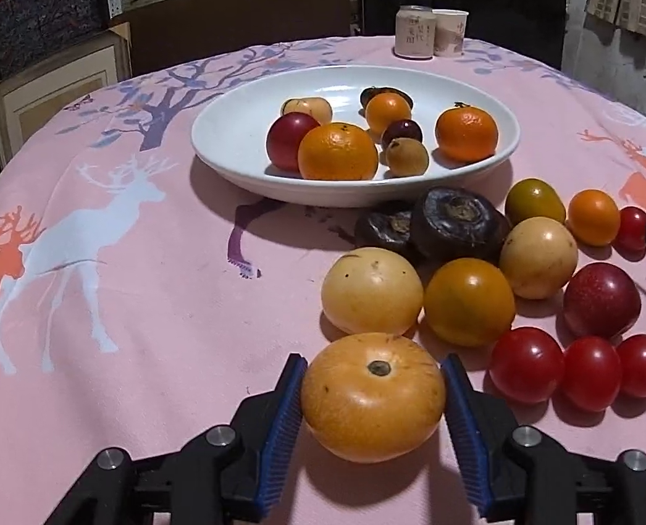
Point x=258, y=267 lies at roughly 19.8 cm from the camera.
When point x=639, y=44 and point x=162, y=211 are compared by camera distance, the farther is point x=639, y=44.
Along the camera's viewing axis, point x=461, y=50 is 56.2 cm out.
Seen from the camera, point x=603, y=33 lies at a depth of 112.1 cm.
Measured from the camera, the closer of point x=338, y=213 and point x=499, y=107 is point x=338, y=213.
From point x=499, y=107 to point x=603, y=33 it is 164.3 cm.
